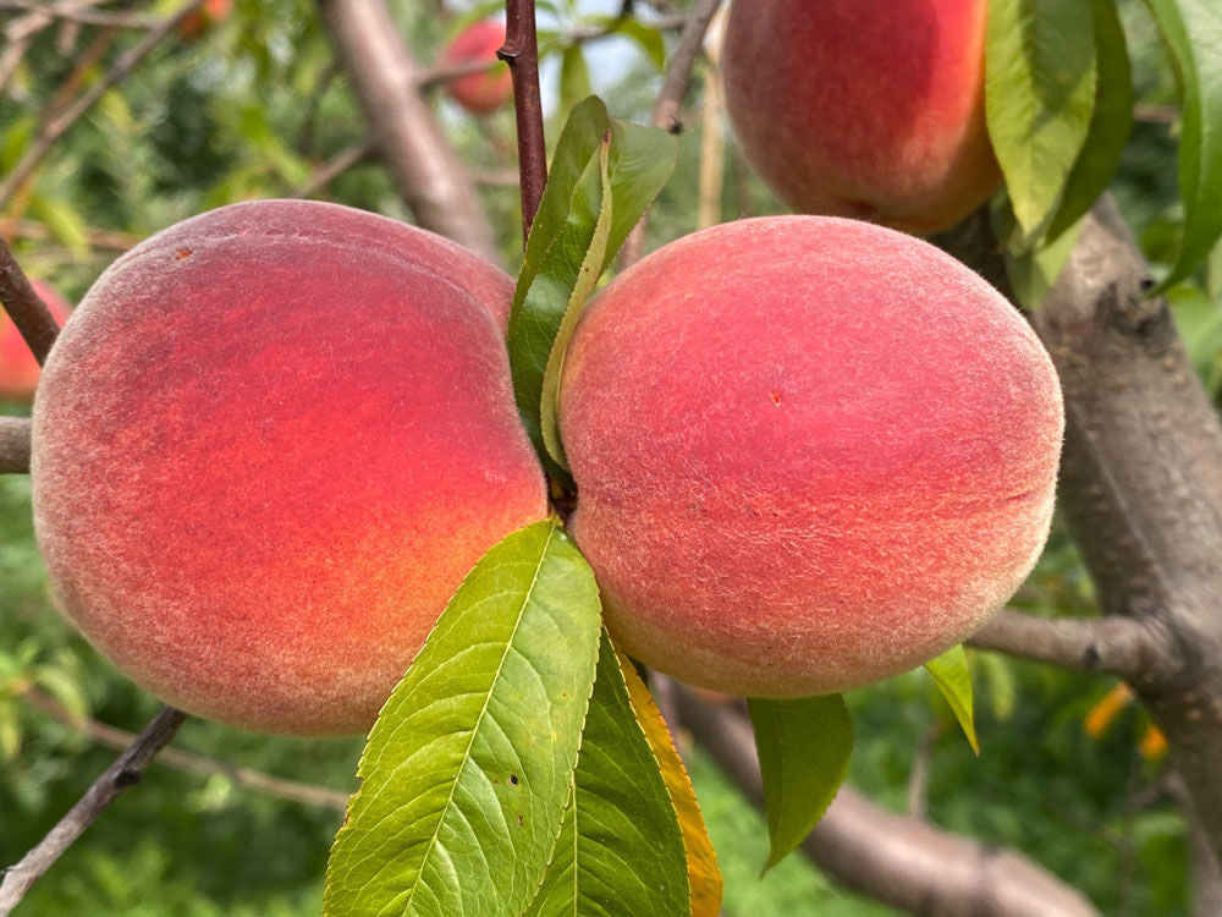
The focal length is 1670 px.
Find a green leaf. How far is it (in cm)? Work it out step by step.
Pixel: (574, 235)
Edges: (523, 422), (618, 121)
Apparent span = sqrt((618 - 523)^2 + (422 - 121)^2) = 316 px
Physical span: about 4.5 cm
Depth = focal length * physical span / apparent span = 1670 * 4.5 / 316 = 23.8 cm
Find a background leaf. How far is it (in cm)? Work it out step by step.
Pixel: (799, 763)
Edges: (775, 865), (809, 697)
Apparent span = sqrt((809 - 775)^2 + (865 - 697)^2) = 171 px
Physical span: about 2.8 cm
Depth = focal length * physical span / apparent span = 1670 * 2.8 / 171 = 27.3 cm
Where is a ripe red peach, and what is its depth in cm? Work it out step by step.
Pixel: (278, 457)
Edges: (168, 699), (387, 219)
Apparent span = sqrt((387 - 168)^2 + (699 - 219)^2) = 528 px
Physical span: about 7.2 cm
Depth = focal length * physical span / apparent span = 1670 * 7.2 / 528 = 22.8 cm
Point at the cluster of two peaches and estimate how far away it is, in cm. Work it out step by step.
Pixel: (406, 459)
Edges: (39, 466), (1058, 437)
Apparent span = sqrt((1058 - 39)^2 + (466 - 437)^2) = 1019 px
Physical span: about 13.8 cm
Depth = focal length * physical span / apparent span = 1670 * 13.8 / 1019 = 22.6 cm
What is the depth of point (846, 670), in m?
0.226
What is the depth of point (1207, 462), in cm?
34.6
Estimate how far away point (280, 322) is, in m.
0.228
